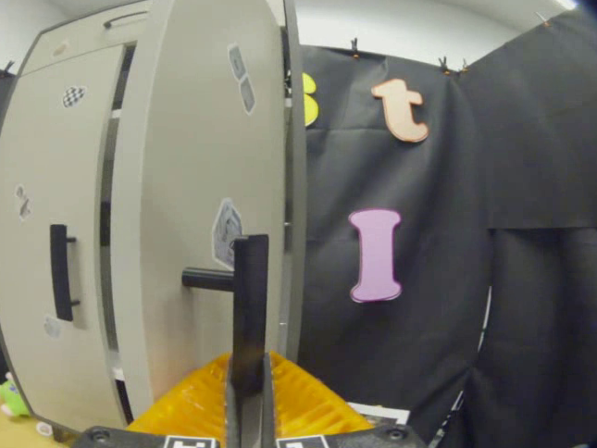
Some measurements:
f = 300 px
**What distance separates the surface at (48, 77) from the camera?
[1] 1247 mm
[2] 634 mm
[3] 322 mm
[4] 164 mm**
[3]

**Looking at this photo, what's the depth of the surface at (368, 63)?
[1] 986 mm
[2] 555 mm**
[1]

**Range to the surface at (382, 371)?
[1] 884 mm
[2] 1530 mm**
[1]

